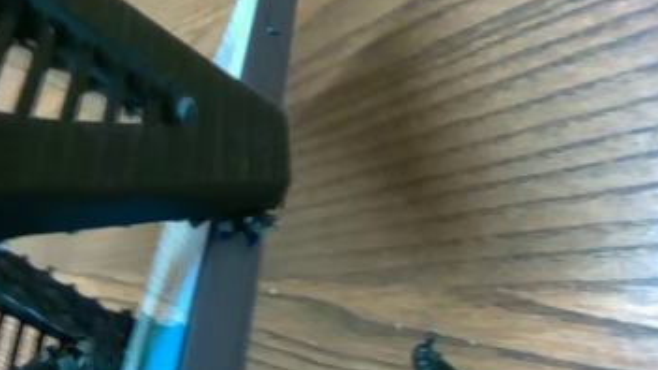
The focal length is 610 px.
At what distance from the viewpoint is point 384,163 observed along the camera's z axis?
0.680ft

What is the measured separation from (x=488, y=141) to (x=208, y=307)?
0.126m

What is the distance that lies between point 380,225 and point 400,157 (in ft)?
0.076

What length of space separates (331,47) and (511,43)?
71 mm

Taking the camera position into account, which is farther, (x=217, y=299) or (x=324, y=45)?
(x=324, y=45)

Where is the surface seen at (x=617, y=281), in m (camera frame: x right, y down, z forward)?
(0.069, 0.023, 0.156)

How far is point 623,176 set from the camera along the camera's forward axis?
0.160 m

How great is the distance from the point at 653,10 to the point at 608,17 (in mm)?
10

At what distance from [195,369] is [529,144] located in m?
0.130

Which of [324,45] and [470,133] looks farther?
[324,45]

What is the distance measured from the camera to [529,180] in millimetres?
175

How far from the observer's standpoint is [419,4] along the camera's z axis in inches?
8.29

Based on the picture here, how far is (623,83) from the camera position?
164mm

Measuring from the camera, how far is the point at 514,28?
18.7cm

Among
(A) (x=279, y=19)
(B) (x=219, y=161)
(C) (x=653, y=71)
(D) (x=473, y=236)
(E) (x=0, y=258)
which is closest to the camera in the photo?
(B) (x=219, y=161)

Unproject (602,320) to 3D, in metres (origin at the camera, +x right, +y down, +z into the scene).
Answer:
(0.065, 0.033, 0.157)

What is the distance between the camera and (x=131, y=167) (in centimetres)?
6.4

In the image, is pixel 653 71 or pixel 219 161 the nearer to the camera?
pixel 219 161

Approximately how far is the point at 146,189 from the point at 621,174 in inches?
5.24

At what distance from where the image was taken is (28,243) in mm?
374

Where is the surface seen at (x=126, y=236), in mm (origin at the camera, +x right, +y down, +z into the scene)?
(-104, 26, 300)

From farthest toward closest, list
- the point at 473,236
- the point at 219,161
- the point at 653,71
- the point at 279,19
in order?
the point at 473,236, the point at 653,71, the point at 279,19, the point at 219,161

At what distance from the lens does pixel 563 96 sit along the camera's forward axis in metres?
0.173
